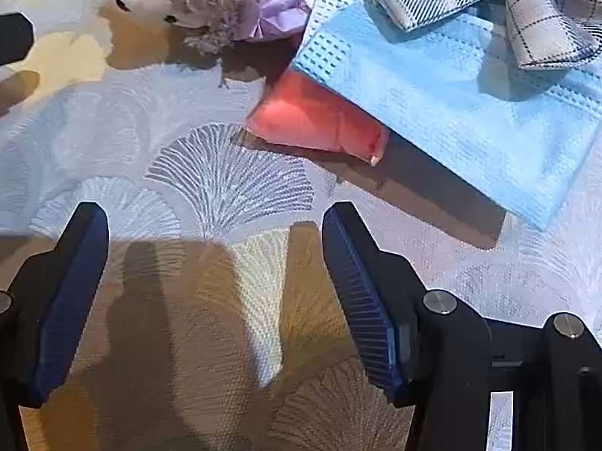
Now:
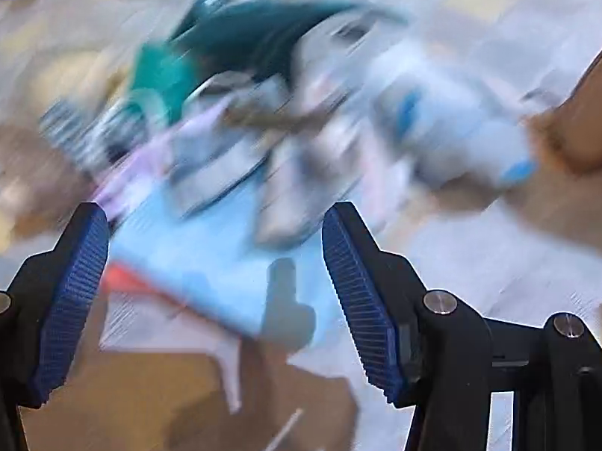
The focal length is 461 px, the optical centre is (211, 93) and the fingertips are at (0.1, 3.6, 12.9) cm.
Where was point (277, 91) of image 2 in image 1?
out of view
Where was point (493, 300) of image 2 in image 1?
out of view
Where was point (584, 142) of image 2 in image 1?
out of view
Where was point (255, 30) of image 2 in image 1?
out of view
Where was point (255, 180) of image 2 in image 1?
[477, 11]
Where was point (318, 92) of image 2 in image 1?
out of view
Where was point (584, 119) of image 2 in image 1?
out of view
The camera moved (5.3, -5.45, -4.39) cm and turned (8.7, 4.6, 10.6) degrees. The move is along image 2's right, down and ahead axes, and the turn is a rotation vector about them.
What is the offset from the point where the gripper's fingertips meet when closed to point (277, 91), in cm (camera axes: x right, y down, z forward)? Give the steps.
Same point in image 1: out of view, so can't triangulate
Depth by eye ≈ 19.9 cm
Right of the camera = (x − centre x) × depth / focal length = (277 − 211) × 19.9 / 461 = 2.8 cm
Down from the camera = (y − centre y) × depth / focal length = (91 − 93) × 19.9 / 461 = -0.1 cm
From the fingertips = (right, down, depth) − fingertips = (2.8, -0.1, 19.9) − (0.1, 3.6, 12.9) = (2.7, -3.7, 7.0) cm
Is that point where the fingertips would close? no
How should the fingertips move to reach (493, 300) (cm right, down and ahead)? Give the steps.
Same point in image 1: out of view, so can't triangulate
Depth by eye ≈ 15.1 cm
Right of the camera ≈ 11.7 cm
Down from the camera ≈ 8.6 cm
From the fingertips = (right, down, depth) − fingertips = (11.7, 8.6, 15.1) − (0.1, 3.6, 12.9) = (11.6, 5.0, 2.2) cm
Is that point where the fingertips would close? no
